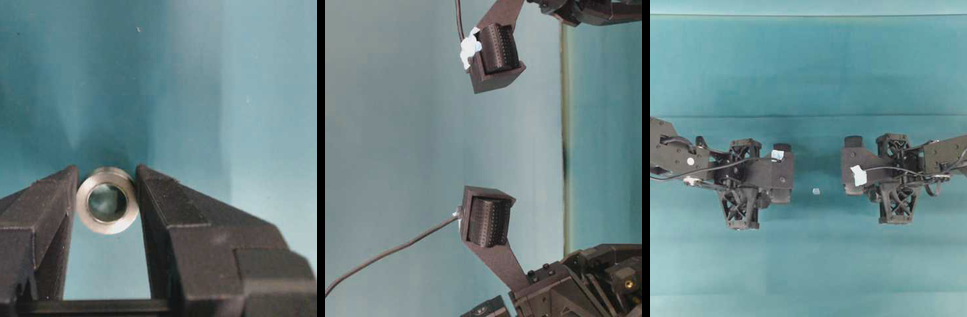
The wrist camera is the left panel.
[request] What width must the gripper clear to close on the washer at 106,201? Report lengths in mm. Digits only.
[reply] 22
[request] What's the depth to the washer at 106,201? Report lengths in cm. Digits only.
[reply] 15.8
